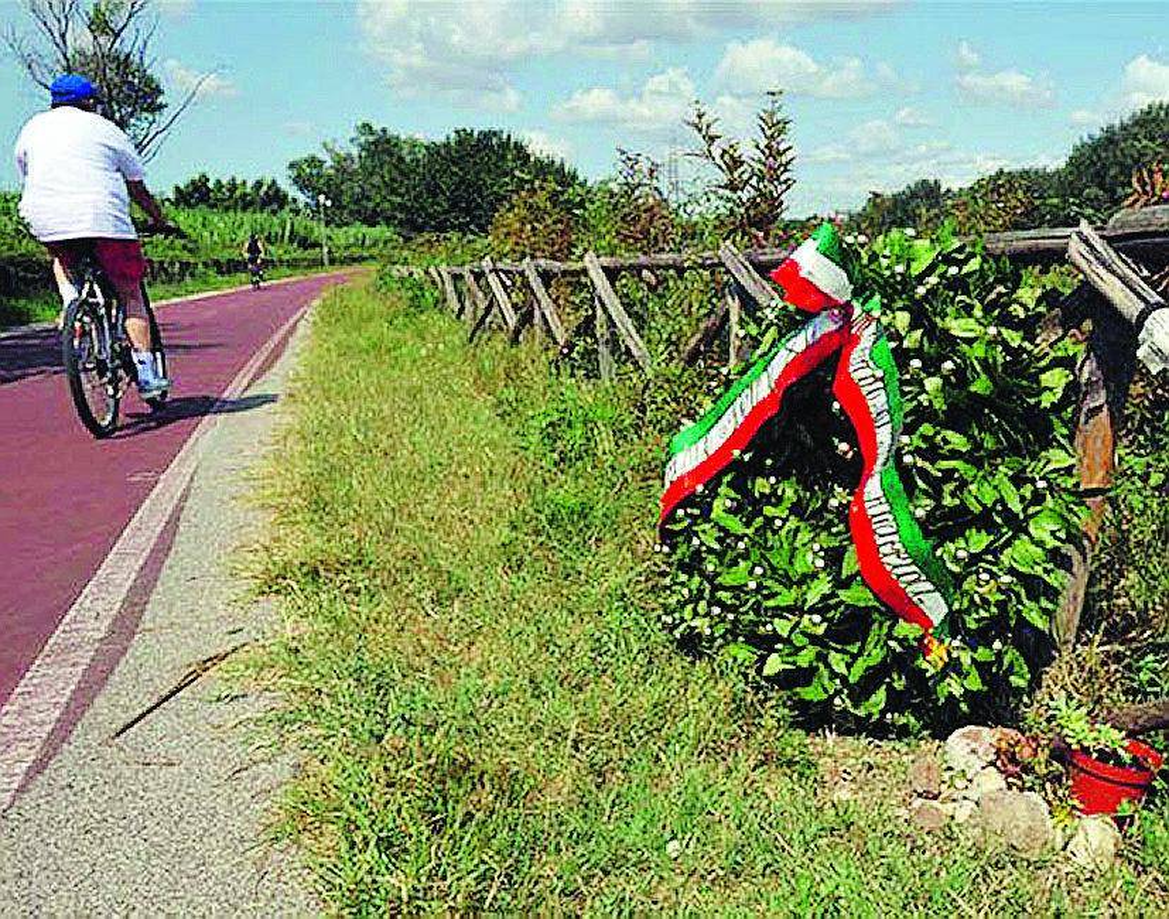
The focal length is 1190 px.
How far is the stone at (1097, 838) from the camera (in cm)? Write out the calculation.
Opposite edges: (1067, 842), (1121, 842)
Real span ~ 13.6 cm
Span in pixels = 1121 - 1067 = 54 px
Distance from the camera = focal length * real span / span in pixels = 1190 * 13.6 / 54 = 299.7 cm
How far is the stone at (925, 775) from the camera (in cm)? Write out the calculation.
Opposite edges: (925, 752), (925, 798)
Real span ~ 13.0 cm
Span in pixels = 798 - 752 = 46 px
Distance from the camera = focal length * real span / span in pixels = 1190 * 13.0 / 46 = 336.3 cm
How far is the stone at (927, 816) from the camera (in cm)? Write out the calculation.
Opposite edges: (909, 815), (951, 815)
Real span ~ 11.0 cm
Span in pixels = 951 - 909 = 42 px
Distance from the camera = focal length * real span / span in pixels = 1190 * 11.0 / 42 = 311.7 cm
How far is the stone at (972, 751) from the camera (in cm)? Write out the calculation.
Opposite edges: (942, 748), (995, 748)
Real span ~ 15.1 cm
Span in pixels = 995 - 942 = 53 px
Distance from the camera = focal length * real span / span in pixels = 1190 * 15.1 / 53 = 339.0 cm
